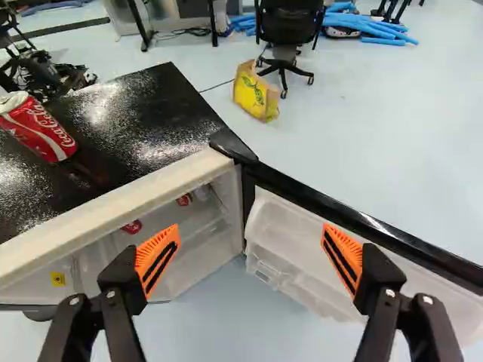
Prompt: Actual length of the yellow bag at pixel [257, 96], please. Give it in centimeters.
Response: The physical length of the yellow bag at pixel [257, 96] comes to roughly 49.8cm.

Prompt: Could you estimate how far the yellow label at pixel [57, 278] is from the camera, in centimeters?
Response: Along the camera's viewing axis, the yellow label at pixel [57, 278] is 34.5cm out.

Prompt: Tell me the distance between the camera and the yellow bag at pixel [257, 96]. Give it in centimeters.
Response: The yellow bag at pixel [257, 96] sits 147.2cm from the camera.

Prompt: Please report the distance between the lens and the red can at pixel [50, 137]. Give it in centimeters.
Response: From the viewpoint of this photo, the red can at pixel [50, 137] is 27.2cm away.

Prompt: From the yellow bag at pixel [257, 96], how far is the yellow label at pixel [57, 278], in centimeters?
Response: The straight-line distance between the yellow bag at pixel [257, 96] and the yellow label at pixel [57, 278] is 153.6cm.

